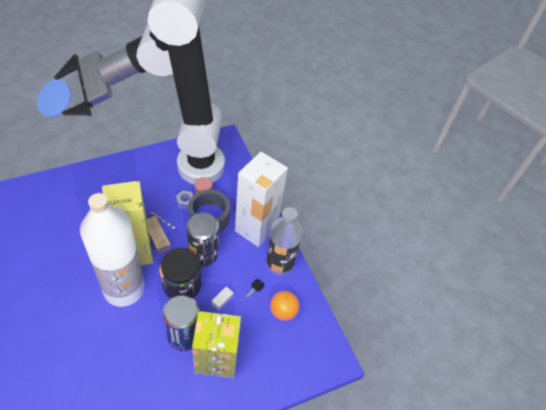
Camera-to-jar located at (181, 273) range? Approx. 101.1 cm
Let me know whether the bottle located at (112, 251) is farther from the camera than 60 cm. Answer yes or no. Yes
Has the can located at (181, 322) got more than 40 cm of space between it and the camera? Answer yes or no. Yes
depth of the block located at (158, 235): Approx. 114.5 cm
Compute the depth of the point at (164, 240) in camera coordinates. Approx. 113.8 cm
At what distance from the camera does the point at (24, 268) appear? Approx. 108.7 cm
